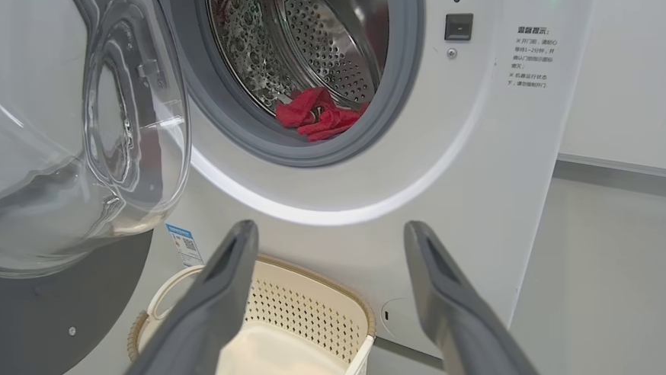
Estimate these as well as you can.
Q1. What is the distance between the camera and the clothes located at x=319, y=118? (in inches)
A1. 20.5 inches

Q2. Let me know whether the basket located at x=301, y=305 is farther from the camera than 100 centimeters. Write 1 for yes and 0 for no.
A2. 0

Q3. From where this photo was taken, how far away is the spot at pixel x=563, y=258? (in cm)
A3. 70.5 centimeters

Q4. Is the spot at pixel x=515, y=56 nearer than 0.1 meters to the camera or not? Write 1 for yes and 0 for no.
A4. 0

